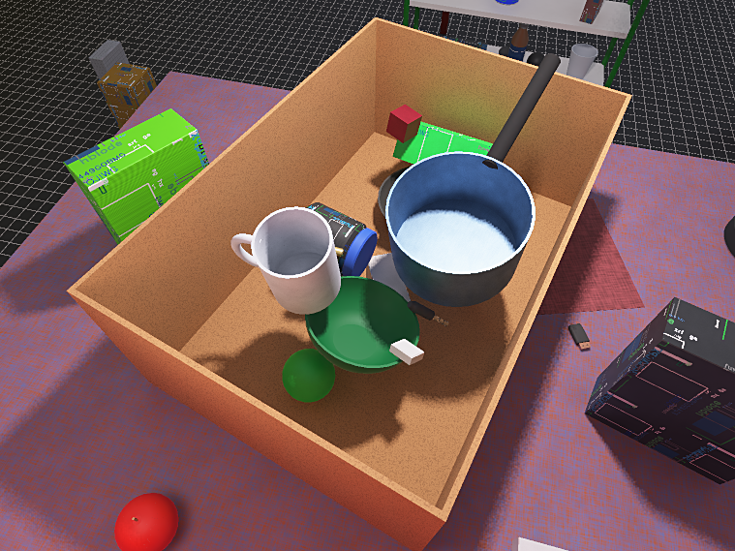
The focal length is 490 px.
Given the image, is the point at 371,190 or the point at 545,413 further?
the point at 371,190

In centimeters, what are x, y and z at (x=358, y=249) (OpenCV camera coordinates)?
(-1.1, -3.3, 62.5)

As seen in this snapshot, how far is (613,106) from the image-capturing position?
0.673m

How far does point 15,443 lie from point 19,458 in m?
0.022

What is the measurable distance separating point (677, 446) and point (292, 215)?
0.519m

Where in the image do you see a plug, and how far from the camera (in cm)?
(425,312), 60.8 cm

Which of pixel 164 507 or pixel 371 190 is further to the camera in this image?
pixel 371 190

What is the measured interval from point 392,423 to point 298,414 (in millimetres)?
120

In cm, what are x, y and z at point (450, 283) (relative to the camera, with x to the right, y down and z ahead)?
(9.4, 0.9, 54.7)

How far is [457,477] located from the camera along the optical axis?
0.373 meters

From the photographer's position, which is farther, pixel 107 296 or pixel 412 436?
pixel 412 436

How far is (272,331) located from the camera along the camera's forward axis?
691 mm

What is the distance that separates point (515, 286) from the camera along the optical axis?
737 millimetres

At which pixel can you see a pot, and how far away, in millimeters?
(465, 215), 663 millimeters

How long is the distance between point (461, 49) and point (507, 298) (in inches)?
14.94

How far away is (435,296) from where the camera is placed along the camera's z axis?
0.593 m

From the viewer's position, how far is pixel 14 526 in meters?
0.552

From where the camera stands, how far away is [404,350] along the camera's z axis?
21.33 inches

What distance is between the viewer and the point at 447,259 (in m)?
0.635

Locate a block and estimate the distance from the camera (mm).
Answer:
(404,123), 715 mm
